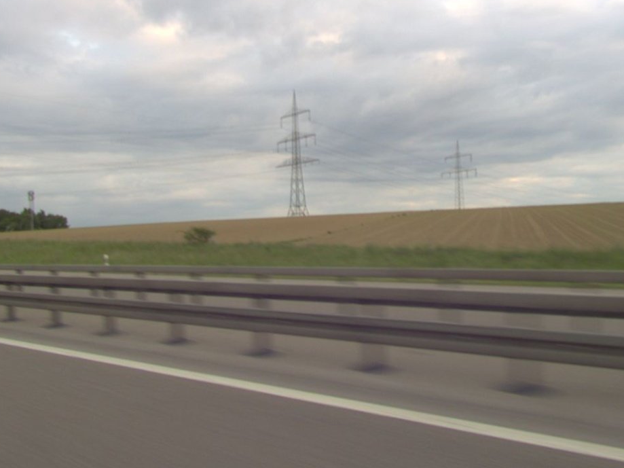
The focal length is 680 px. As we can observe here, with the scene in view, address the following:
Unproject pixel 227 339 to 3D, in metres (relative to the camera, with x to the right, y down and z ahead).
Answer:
(-1.39, 1.70, 11.22)

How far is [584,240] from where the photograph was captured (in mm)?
58299

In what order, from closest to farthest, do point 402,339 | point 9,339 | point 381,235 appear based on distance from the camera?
point 402,339
point 9,339
point 381,235

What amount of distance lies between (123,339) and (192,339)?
4.20 ft

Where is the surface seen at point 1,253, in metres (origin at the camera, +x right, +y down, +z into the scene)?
(-30.53, 1.91, 66.70)

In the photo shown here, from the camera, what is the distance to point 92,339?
11777mm

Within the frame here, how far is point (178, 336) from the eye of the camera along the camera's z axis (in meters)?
11.7

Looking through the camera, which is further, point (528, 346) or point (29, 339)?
point (29, 339)

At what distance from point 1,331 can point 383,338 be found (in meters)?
8.95

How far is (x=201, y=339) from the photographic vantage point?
11.3 metres

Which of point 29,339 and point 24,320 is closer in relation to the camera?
point 29,339

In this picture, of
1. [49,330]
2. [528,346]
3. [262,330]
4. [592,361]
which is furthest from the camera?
[49,330]

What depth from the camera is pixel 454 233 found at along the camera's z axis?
79.6m

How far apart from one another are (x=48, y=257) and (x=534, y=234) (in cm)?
4734

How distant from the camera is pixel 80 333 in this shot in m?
12.5

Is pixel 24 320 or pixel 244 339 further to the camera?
pixel 24 320

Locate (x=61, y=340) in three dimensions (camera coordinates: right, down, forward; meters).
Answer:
(-4.36, 1.80, 11.80)

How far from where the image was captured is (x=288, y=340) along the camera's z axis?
35.2 ft

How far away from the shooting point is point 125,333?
488 inches

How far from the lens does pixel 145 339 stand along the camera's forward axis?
11584 millimetres

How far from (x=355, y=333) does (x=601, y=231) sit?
67.4 m

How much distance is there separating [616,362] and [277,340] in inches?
232

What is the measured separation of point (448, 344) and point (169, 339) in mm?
5872
